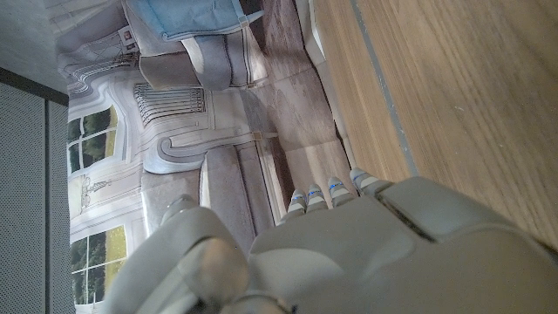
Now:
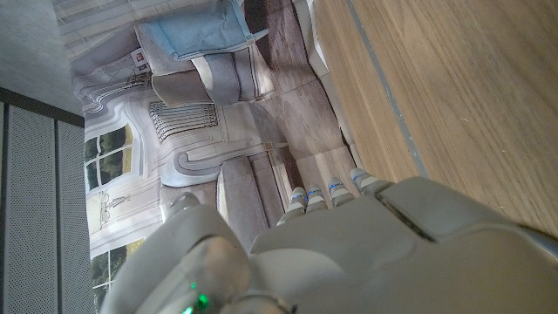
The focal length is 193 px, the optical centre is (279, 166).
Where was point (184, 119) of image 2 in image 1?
[169, 103]
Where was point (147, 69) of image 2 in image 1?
[136, 49]
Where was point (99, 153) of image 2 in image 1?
[82, 135]
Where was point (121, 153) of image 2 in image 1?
[105, 135]
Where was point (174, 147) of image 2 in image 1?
[158, 132]
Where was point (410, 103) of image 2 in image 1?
[402, 91]
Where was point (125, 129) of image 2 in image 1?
[109, 111]
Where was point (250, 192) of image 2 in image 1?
[235, 183]
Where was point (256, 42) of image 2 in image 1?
[250, 24]
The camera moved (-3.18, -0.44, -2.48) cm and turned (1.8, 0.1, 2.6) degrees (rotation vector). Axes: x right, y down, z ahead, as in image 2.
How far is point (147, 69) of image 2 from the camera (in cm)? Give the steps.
Match in image 1: (136, 49)
Lens distortion: small, but non-square pixels can throw off triangulation
Depth ~ 68.8 cm
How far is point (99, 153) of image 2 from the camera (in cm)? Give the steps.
Match in image 1: (82, 135)
Lens distortion: small
With the camera's turn undone = (82, 135) rotated by (-1.8, -0.1, -2.6) degrees = (81, 150)
Parallax in x = 81 - 99 = -18 px
Pixels from centre = 81 - 279 = -198 px
Depth = (focal length * move right - pixels from centre * move ahead) / parallax = (193 * (-3.18) - (-198) * (-2.48)) / (-18) = (-613.74 - 491.04) / (-18) = -1104.78 / (-18) = 61.4 cm
